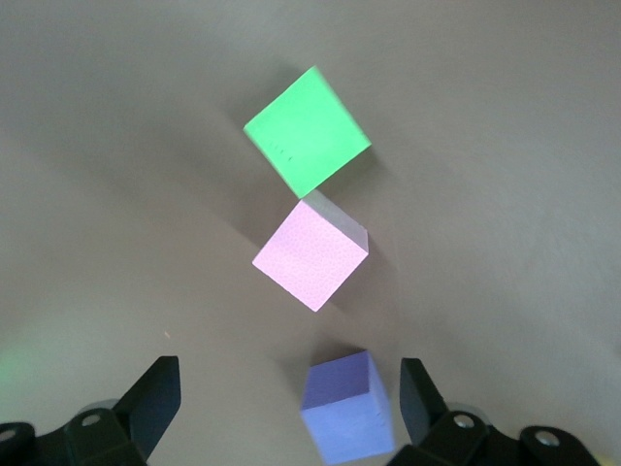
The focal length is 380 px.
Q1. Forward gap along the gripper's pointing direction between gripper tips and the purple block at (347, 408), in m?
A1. The purple block at (347, 408) is 0.124 m ahead.

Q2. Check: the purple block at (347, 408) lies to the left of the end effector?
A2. No.

